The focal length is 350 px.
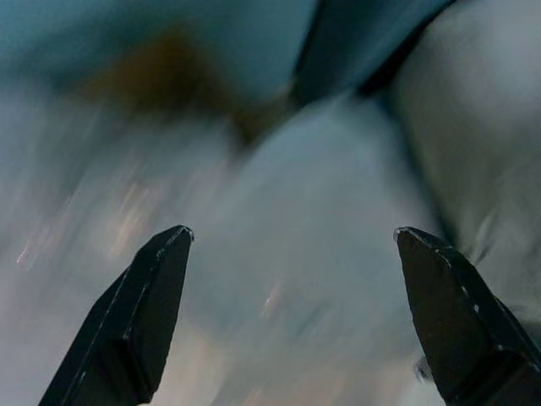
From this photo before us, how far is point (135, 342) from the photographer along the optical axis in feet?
0.232

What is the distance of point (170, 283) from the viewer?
3.64 inches

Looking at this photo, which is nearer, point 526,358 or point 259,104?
point 526,358

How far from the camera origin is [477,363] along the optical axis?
0.232 feet

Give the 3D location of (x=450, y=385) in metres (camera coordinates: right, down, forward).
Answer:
(0.041, 0.042, 0.079)

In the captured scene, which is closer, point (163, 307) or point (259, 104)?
point (163, 307)

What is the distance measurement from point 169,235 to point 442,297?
2.96 inches

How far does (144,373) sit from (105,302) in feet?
0.060

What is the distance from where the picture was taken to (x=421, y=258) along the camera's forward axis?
0.097 m

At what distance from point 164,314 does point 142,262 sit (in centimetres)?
1.5

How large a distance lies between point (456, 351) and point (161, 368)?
0.070 metres

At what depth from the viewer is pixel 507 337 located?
6.8cm

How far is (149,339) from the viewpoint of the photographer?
7.8cm

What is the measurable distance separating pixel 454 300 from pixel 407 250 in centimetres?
2.7

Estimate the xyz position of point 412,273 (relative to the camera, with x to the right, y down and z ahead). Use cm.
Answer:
(4.2, 2.1, 10.2)

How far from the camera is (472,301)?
7.6 centimetres

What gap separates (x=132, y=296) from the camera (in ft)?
0.246

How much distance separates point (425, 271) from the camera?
95 mm

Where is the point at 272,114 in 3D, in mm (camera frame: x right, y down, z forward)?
(0, -199, 781)

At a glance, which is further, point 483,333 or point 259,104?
point 259,104

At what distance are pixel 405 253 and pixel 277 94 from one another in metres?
0.720
